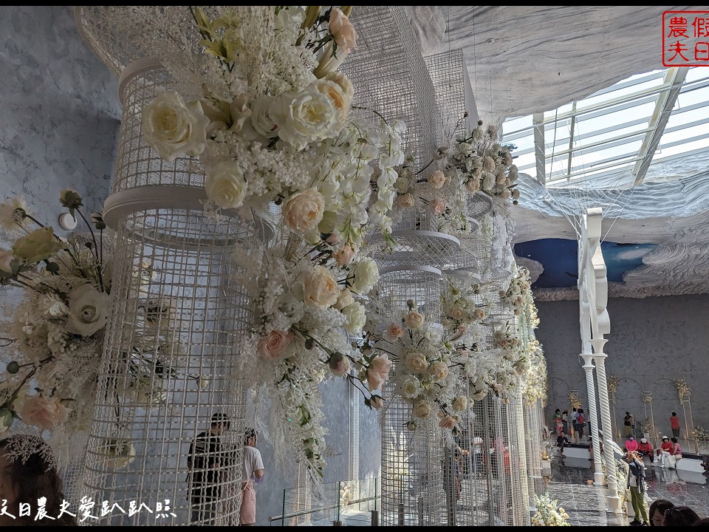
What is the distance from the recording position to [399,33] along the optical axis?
2535mm

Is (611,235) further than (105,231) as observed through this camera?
Yes

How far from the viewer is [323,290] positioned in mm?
1144

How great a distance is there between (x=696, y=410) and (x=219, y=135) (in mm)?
20787

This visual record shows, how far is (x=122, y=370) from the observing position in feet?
4.04

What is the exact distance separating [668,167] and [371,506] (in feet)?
41.1

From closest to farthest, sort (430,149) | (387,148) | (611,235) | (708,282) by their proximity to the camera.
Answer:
1. (387,148)
2. (430,149)
3. (611,235)
4. (708,282)

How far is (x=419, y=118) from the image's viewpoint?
9.16 feet

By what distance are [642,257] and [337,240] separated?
16.5 m

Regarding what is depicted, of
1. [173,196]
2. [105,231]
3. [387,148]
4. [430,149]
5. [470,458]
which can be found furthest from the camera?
[470,458]

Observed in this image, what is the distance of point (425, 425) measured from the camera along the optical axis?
8.64ft

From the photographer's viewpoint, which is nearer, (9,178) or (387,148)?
(387,148)

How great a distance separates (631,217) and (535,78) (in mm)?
8181

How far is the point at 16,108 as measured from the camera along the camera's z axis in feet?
8.16

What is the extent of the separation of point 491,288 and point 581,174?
11180 mm

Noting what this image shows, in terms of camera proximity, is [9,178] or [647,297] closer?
[9,178]

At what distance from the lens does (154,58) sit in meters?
1.20

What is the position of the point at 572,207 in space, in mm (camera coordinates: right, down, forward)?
(5727, -1522, 12543)

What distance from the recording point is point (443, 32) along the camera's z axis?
469 centimetres

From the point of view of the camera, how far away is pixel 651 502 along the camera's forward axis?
8690mm

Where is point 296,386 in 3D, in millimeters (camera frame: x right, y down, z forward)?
(-150, 312, 1230)

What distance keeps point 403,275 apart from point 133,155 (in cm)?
215

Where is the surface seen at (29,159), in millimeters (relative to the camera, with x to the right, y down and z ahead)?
(-1745, -569, 2546)
